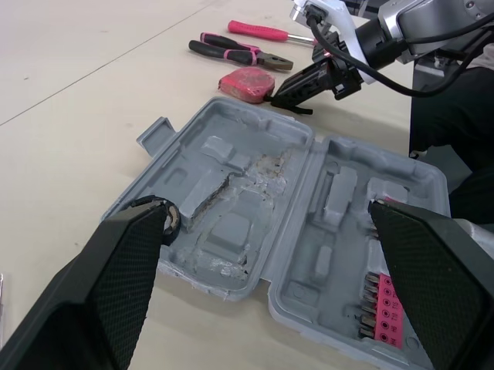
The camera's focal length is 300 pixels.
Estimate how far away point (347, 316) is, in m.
0.198
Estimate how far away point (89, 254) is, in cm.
6.5
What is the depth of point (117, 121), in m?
0.318
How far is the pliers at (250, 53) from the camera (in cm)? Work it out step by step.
Actual span ~ 15.2 cm
Opposite edges: (191, 40), (292, 63)
Apparent span = sqrt((292 - 191)**2 + (63 - 40)**2) = 104 px
Depth = focal length * actual span / apparent span = 300 * 15.2 / 104 = 43.8 cm
